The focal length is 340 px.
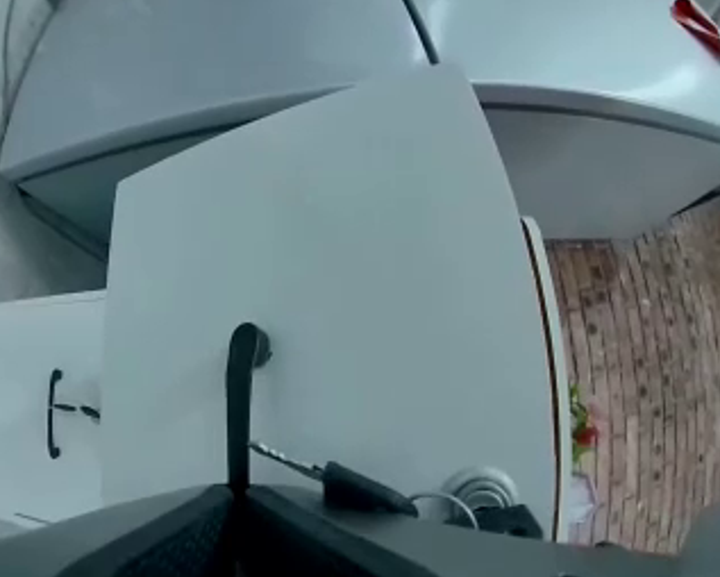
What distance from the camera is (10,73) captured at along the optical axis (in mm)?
364

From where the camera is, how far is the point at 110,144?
1.192 ft

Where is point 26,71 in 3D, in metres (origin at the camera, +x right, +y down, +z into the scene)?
(-0.592, -0.451, 0.394)

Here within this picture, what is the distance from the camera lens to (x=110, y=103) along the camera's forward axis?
35.7 cm

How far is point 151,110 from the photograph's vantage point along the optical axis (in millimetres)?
357

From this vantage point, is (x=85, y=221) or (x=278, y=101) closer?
(x=278, y=101)

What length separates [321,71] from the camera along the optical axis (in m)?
0.38

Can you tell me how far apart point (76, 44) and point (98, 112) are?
22.7 cm

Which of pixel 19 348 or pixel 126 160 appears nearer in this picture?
pixel 19 348

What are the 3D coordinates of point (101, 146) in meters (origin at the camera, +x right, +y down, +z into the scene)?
(-0.336, -0.207, 0.361)

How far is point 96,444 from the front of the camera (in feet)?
0.96

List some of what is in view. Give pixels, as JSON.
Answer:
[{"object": "black handle", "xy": [244, 400]}, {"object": "key", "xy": [357, 487]}]

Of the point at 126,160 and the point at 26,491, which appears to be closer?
the point at 26,491

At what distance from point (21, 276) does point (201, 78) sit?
463 mm

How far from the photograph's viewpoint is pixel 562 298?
3.287 feet

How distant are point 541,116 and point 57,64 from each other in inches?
30.58

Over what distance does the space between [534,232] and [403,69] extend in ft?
0.77

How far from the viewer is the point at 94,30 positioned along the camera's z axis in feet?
1.32
